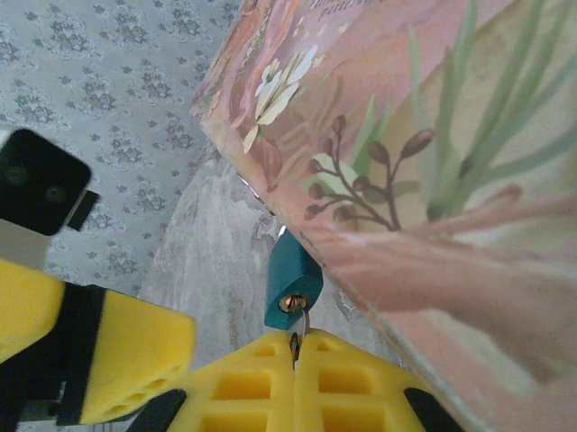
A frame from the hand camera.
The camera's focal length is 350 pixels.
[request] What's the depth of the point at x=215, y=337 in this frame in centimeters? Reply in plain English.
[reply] The camera is 26.6cm from the point at x=215, y=337.
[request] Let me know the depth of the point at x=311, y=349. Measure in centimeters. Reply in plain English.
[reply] The point at x=311, y=349 sits about 7.9cm away.
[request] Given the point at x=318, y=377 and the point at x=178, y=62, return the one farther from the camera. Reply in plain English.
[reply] The point at x=178, y=62 is the more distant one.
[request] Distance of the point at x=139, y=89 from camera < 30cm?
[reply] No
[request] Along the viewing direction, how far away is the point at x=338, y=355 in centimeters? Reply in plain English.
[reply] 7.6cm or so.
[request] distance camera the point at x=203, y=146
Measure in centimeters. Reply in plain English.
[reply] It's about 58.6cm away.
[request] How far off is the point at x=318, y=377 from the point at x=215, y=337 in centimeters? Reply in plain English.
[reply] It comes to 21.5cm.
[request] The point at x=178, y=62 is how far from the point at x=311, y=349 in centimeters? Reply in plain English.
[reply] Close to 57.9cm.
